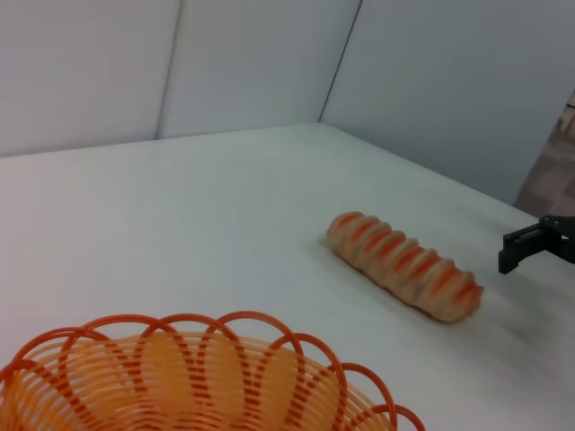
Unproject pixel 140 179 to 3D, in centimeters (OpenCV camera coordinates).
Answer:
(-13.0, -3.6, 50.7)

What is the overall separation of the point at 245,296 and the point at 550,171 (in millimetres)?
3654

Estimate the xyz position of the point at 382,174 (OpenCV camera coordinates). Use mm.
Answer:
(140, -61, 763)

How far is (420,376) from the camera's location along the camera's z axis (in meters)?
0.36

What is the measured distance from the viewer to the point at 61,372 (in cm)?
24.2

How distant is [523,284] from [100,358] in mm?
440

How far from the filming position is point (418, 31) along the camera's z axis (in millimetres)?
869

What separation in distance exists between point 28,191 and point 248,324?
0.686 feet

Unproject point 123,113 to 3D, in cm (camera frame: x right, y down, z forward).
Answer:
(-15.8, -10.5, 55.1)

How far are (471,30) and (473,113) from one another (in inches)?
5.02

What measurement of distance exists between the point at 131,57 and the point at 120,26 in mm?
33

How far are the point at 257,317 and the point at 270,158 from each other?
0.38m

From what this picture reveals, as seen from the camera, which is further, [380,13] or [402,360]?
[380,13]

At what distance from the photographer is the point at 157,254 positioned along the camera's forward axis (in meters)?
0.40

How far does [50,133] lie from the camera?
1.609 ft

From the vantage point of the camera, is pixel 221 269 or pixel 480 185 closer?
pixel 221 269

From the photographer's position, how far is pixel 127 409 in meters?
0.26

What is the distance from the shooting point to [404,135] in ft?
3.04

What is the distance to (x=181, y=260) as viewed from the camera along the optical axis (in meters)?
0.40

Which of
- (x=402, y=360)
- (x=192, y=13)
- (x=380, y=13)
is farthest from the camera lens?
(x=380, y=13)

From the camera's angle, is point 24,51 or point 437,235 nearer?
point 24,51

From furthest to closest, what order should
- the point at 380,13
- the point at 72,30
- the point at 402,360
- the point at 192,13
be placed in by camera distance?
the point at 380,13 > the point at 192,13 > the point at 72,30 > the point at 402,360

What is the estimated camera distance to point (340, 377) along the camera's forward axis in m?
0.28
